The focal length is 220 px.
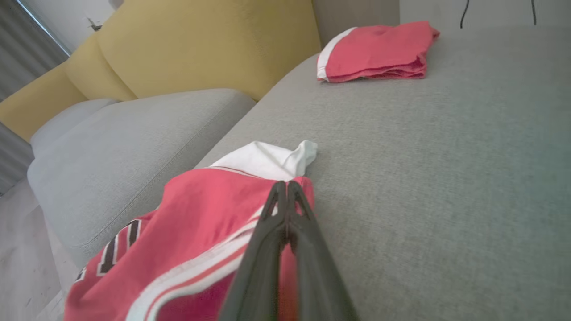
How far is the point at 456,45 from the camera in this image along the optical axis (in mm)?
306

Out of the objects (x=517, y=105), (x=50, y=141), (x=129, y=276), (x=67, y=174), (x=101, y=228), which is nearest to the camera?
(x=129, y=276)

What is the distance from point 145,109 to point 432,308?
34.21 inches

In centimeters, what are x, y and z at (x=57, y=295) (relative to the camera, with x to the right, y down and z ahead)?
(-88.2, 48.8, 78.3)

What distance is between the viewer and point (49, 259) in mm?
968

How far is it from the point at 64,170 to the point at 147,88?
630 millimetres

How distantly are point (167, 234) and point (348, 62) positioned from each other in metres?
0.309

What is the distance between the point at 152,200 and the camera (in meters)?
0.426

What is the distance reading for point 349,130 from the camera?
241mm

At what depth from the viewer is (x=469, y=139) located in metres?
0.186

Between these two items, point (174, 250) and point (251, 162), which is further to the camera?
point (251, 162)

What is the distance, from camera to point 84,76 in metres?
1.474

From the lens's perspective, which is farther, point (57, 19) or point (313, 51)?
point (57, 19)

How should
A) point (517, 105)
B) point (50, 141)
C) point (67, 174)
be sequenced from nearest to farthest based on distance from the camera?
point (517, 105), point (67, 174), point (50, 141)

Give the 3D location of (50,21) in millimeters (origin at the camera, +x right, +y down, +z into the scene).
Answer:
(-2251, -1427, 1909)

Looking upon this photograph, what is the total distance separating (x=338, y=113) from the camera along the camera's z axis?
273 mm

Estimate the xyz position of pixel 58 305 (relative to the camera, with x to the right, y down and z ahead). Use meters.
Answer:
(-0.827, 0.496, 0.734)

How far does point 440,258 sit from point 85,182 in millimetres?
654

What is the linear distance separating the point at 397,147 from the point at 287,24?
0.546m

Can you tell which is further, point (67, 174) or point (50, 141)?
point (50, 141)

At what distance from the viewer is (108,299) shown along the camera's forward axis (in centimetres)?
11.8

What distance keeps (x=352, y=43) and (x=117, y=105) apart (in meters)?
1.145

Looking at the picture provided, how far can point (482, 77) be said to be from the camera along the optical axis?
0.239 metres
